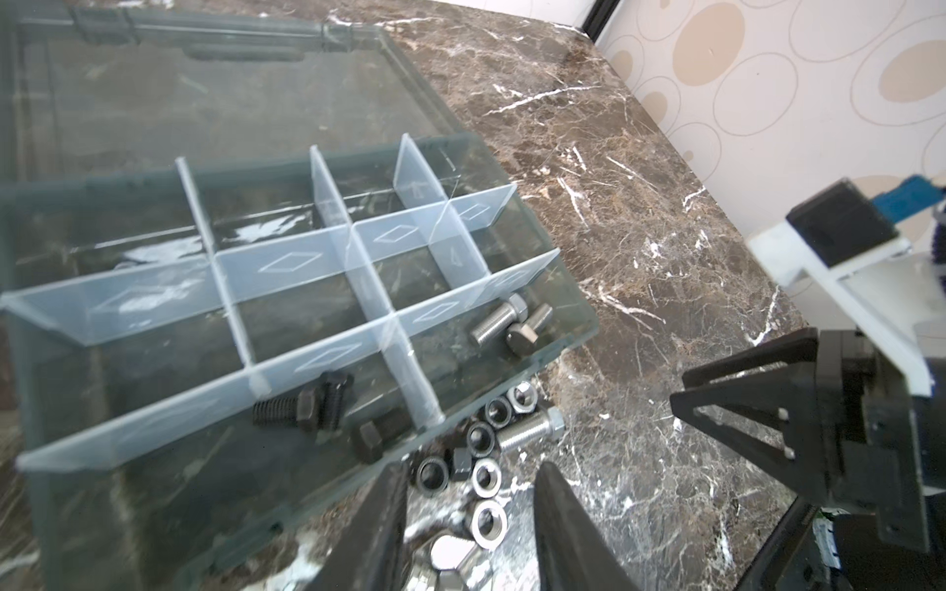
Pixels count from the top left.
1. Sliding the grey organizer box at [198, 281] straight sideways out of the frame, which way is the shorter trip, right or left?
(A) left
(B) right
(A)
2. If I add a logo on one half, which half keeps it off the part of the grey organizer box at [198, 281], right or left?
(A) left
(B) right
(B)
